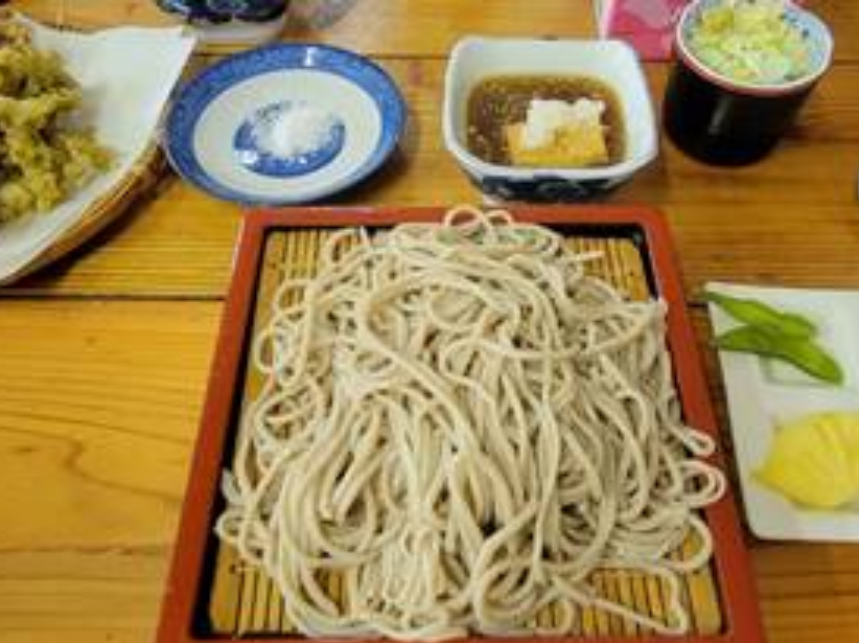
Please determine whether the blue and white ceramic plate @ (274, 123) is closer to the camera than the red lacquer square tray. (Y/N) N
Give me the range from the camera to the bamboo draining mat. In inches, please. 15.0
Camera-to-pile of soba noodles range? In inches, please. 15.7
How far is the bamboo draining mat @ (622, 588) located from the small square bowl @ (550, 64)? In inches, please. 13.4
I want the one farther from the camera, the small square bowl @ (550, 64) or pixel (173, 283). small square bowl @ (550, 64)
